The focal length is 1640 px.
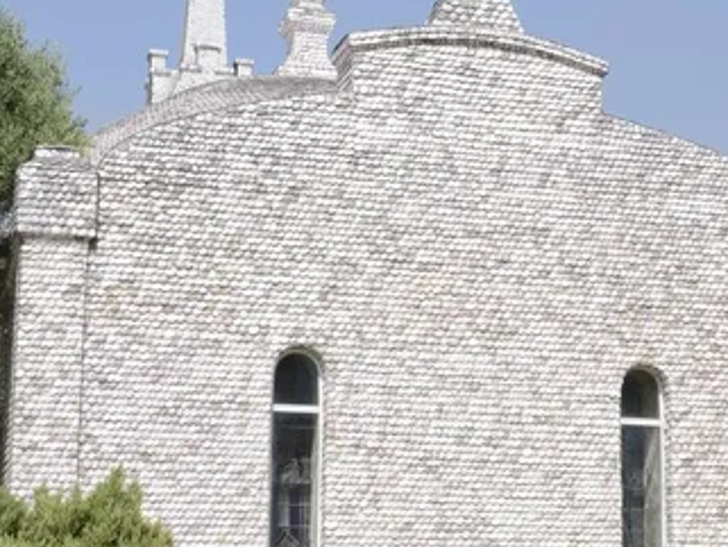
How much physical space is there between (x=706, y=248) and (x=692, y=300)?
2.42 ft

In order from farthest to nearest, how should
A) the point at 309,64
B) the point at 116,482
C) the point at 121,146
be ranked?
the point at 309,64 → the point at 121,146 → the point at 116,482

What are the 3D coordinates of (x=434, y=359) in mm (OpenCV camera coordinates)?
(844, 1034, 19670)

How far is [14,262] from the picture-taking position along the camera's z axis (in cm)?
1892

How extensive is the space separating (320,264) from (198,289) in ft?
5.04

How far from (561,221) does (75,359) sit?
6.34 m

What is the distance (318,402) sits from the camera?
19356 millimetres

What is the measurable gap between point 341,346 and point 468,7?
4.89 meters

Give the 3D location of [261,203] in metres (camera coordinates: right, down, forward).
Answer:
(-1.21, -0.83, 19.45)

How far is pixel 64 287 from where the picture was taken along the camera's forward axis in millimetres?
18419

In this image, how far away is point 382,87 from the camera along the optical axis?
66.4 ft

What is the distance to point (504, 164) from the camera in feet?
67.3

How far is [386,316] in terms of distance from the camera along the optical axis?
19.6 m

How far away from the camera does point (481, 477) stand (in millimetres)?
19543

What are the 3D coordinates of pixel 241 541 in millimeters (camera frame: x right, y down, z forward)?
(-1391, 3039, 18602)

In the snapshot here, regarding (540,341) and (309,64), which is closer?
(540,341)

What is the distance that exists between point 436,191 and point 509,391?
2600 millimetres

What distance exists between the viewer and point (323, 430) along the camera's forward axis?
19.2m

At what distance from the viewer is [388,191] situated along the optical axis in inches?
787

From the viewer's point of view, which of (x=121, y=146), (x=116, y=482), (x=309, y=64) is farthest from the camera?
(x=309, y=64)

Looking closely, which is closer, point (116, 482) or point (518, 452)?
point (116, 482)

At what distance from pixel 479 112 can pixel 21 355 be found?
21.2ft
